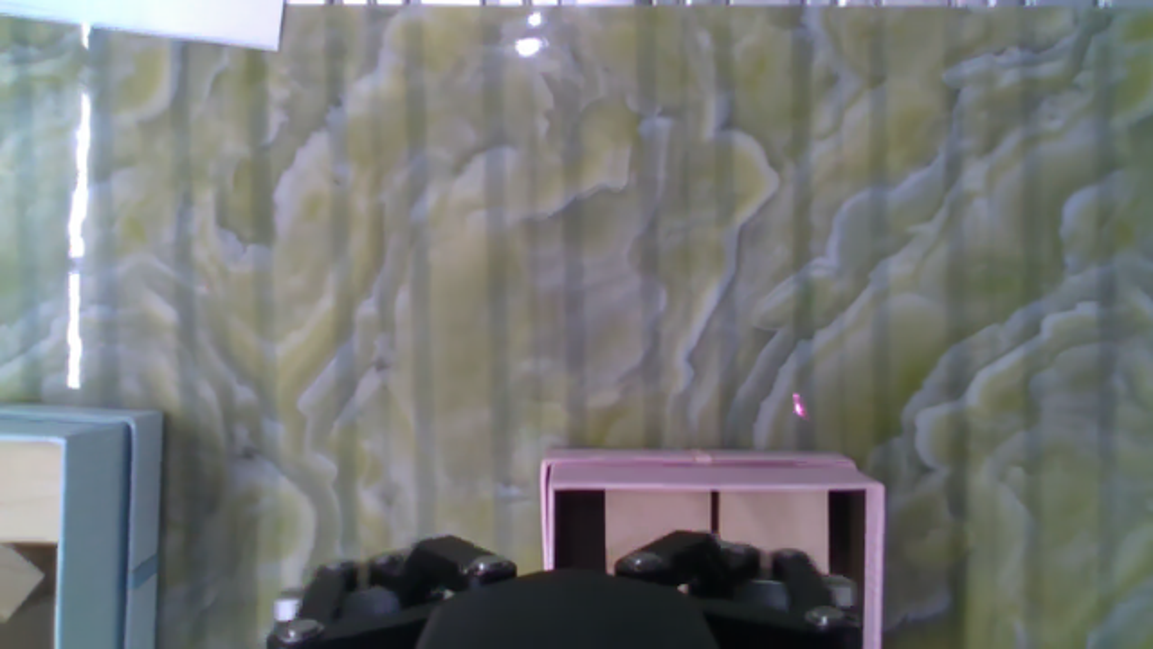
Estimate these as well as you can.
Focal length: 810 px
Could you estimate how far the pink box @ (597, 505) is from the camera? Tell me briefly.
Relative to the camera, the pink box @ (597, 505) sits at a depth of 36.7cm.
